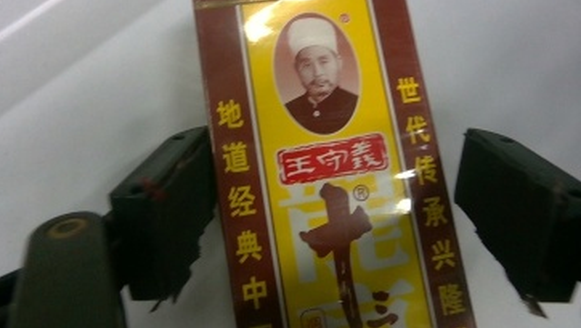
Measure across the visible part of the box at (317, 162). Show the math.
Physical size: about 5.8 cm
Opposite edges: (216, 177), (437, 145)
Apparent size = sqrt((437 - 216)^2 + (177 - 145)^2) = 223 px
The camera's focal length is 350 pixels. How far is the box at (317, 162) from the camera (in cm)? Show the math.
Distance from the camera = focal length * physical size / apparent size = 350 * 5.8 / 223 = 9.1 cm
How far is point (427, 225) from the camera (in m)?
0.089
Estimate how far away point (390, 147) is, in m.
0.091
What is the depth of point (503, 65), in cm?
12.5
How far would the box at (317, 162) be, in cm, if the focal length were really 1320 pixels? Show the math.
Distance from the camera = focal length * physical size / apparent size = 1320 * 5.8 / 223 = 34.3 cm
